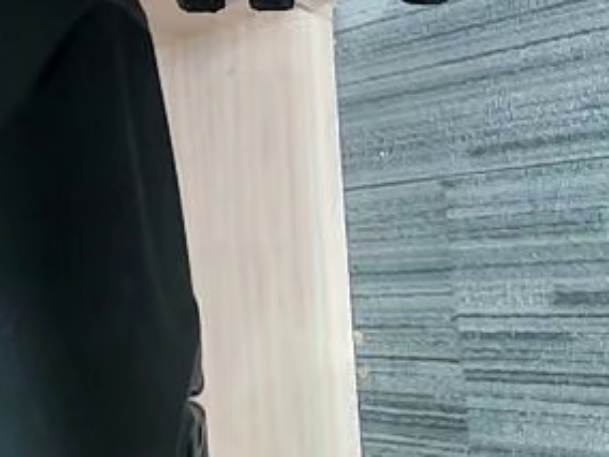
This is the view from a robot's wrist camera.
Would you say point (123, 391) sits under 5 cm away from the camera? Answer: No.
